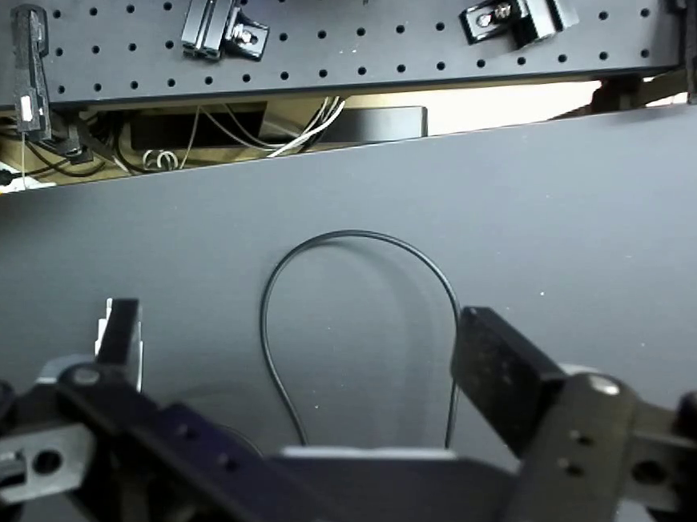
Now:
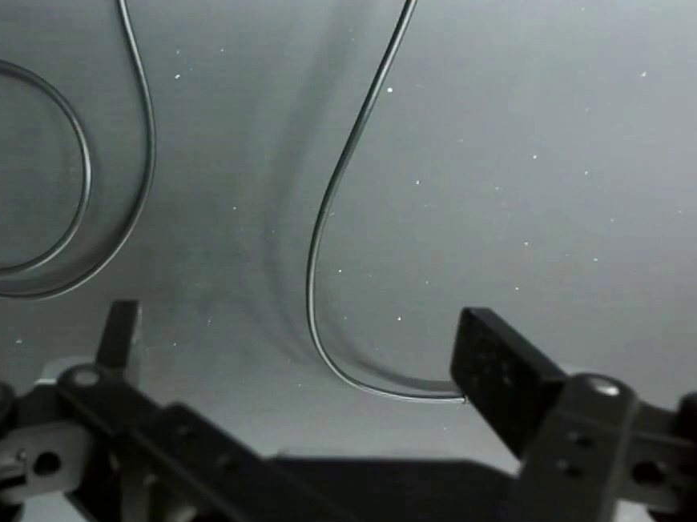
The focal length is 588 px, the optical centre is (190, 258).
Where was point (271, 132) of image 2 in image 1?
[390, 429]
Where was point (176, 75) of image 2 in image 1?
[316, 405]
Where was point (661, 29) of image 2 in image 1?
[642, 313]
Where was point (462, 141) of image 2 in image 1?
hidden
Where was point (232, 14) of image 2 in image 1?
[345, 362]
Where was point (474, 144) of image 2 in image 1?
hidden
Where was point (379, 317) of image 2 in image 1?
out of view
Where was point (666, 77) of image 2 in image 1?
[662, 341]
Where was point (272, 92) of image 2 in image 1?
[384, 404]
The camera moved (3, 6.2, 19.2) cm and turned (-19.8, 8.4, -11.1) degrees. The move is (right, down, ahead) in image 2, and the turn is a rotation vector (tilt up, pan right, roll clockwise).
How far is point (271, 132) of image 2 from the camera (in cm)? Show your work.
In image 1: (390, 429)
Lens distortion: small
Corrected for the turn = (390, 429) rotated by (19.8, -8.4, 11.1) degrees = (276, 244)
Shift in y = 244 − 132 = 112 px
Pixels from centre = 244 − 258 = -14 px
Depth = (focal length × move down − pixels from centre × move ahead) / shift = (588 × 6.2 − (-14) × 19.2) / 112 = (3645.6 − (-268.8)) / 112 = 3914.4 / 112 = 35.0 cm
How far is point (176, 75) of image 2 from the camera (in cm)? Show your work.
In image 1: (316, 405)
Lens distortion: small
Corrected for the turn = (316, 405) rotated by (19.8, -8.4, 11.1) degrees = (216, 211)
Shift in y = 211 − 75 = 136 px
Pixels from centre = 211 − 258 = -47 px
Depth = (focal length × move down − pixels from centre × move ahead) / shift = (588 × 6.2 − (-47) × 19.2) / 136 = (3645.6 − (-902.4)) / 136 = 4548 / 136 = 33.4 cm
